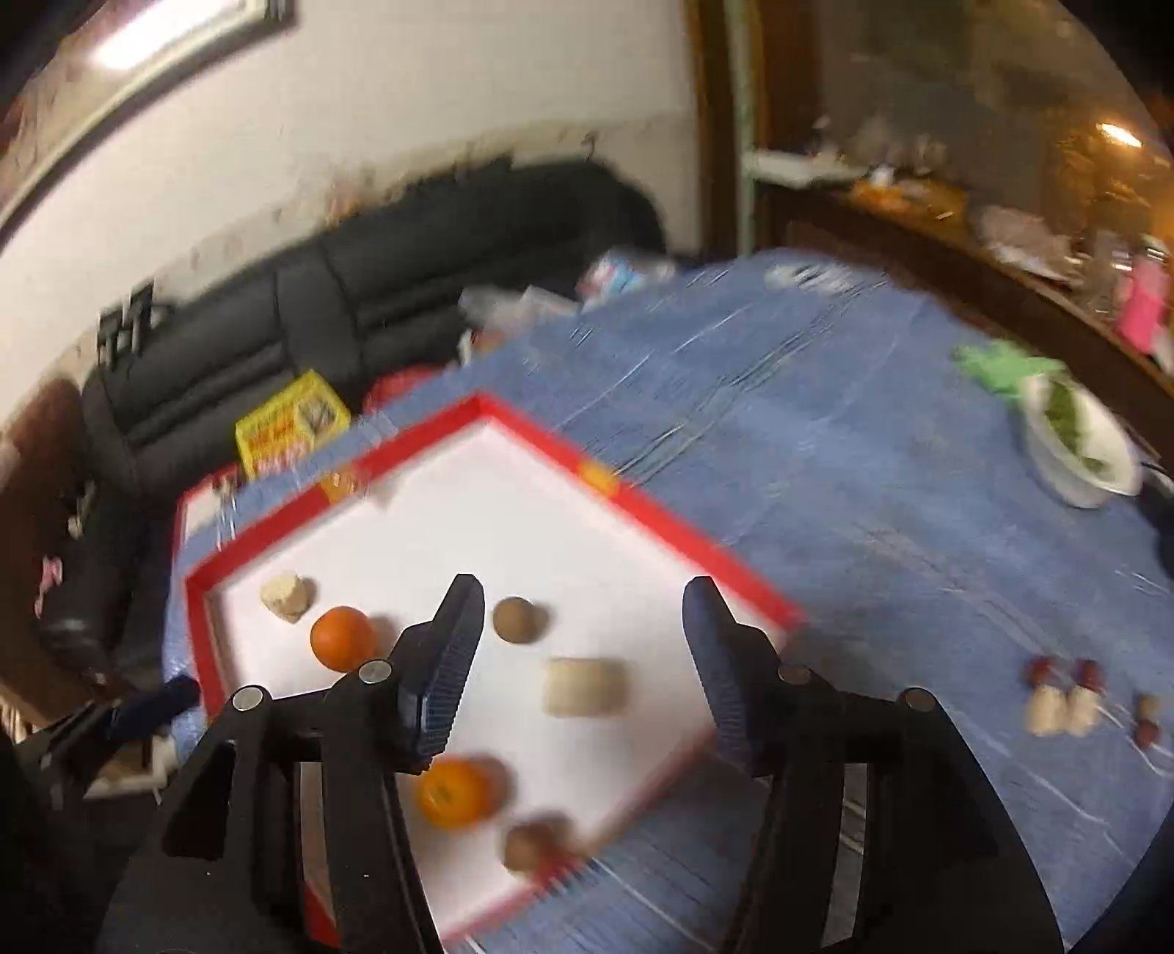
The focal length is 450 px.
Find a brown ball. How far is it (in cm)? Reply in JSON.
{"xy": [515, 617], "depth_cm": 19.4}
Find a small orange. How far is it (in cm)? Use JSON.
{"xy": [344, 641], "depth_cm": 18.1}
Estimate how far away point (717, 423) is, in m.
0.313
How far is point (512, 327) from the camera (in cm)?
87.2
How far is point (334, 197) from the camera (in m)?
0.863
